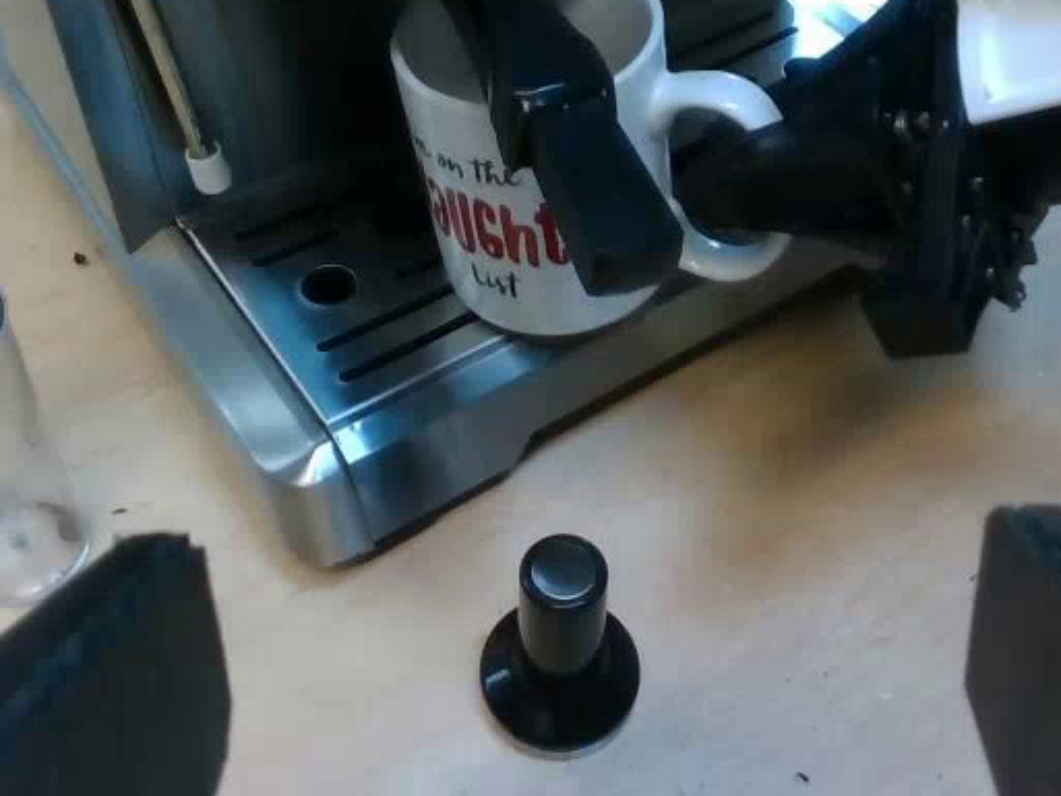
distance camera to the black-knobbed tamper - 35.4 cm
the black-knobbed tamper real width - 4.6 cm
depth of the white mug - 37.2 cm
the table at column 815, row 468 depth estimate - 45.2 cm
